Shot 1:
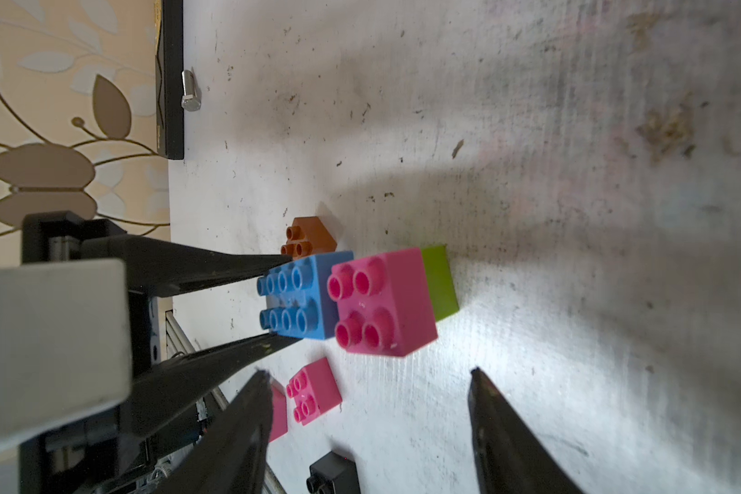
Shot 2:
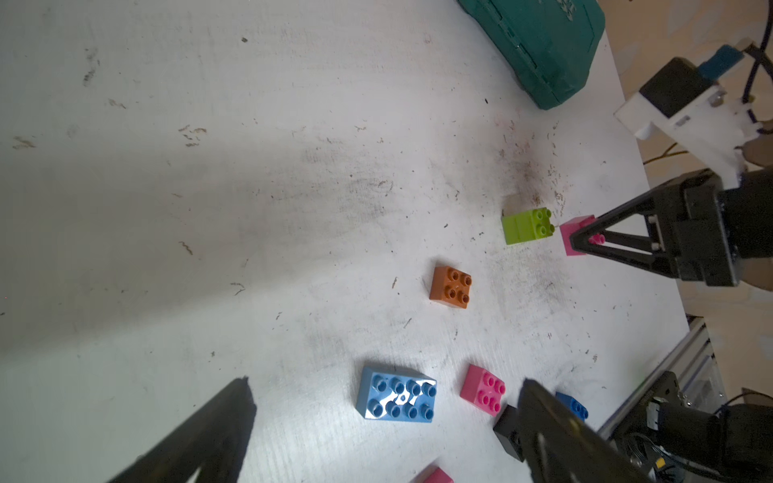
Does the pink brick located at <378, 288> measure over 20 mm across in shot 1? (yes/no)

yes

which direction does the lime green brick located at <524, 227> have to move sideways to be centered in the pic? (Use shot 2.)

left

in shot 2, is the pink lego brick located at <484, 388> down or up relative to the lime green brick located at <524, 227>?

down

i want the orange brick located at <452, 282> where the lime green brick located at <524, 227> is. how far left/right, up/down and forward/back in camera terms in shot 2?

right: 98 mm, up: 52 mm, forward: 55 mm

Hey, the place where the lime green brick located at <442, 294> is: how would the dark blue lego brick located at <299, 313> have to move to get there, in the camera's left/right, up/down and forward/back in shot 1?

right: 67 mm, up: 10 mm, back: 6 mm

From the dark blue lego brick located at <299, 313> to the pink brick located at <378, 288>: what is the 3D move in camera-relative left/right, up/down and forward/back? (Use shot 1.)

right: 37 mm, up: 20 mm, back: 40 mm

